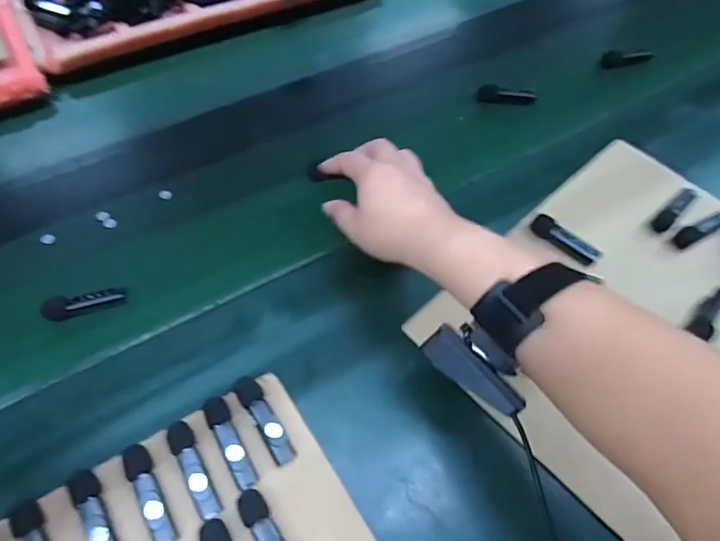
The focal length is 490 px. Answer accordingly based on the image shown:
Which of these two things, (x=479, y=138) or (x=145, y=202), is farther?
(x=479, y=138)

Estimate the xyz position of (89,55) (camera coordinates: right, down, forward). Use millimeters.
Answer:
(-322, -257, 538)

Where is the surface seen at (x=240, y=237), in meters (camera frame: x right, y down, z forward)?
(-0.119, -0.033, 0.471)

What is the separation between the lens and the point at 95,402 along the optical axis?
35.0cm

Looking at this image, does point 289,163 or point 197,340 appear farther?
point 289,163

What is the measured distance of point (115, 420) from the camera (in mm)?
350

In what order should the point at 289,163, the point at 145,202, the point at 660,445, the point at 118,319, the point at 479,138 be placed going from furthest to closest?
the point at 479,138 → the point at 289,163 → the point at 145,202 → the point at 118,319 → the point at 660,445

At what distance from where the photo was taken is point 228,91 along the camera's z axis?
0.706 m

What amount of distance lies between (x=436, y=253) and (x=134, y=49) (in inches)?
18.82

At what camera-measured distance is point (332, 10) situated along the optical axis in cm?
71.5

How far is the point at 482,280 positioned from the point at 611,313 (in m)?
0.070

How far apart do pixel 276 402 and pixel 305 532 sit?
0.288ft

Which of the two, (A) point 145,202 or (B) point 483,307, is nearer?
(B) point 483,307

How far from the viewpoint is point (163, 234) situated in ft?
1.493

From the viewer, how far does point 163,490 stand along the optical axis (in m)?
0.316

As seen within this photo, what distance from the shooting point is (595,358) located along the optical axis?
0.933 feet

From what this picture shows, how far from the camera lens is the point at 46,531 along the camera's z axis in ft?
0.950

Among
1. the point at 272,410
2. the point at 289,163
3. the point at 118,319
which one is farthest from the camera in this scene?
the point at 289,163

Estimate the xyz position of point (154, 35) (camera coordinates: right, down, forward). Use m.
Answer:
(-0.255, -0.292, 0.571)

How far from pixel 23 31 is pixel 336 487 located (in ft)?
2.047

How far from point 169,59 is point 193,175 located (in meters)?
0.237

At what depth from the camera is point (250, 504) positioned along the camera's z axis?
318 millimetres

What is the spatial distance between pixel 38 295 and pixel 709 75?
796 mm
